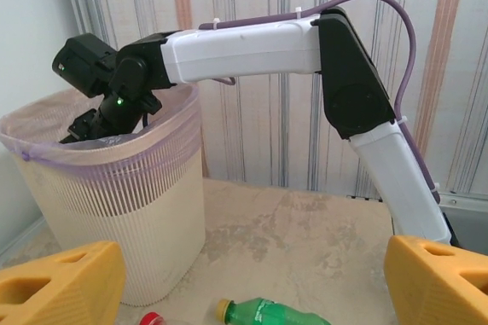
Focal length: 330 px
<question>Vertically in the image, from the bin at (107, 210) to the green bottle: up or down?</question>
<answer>Down</answer>
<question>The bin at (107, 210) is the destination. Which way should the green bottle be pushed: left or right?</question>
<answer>Left</answer>
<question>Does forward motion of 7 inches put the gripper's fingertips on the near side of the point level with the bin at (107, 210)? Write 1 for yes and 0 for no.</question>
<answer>1</answer>
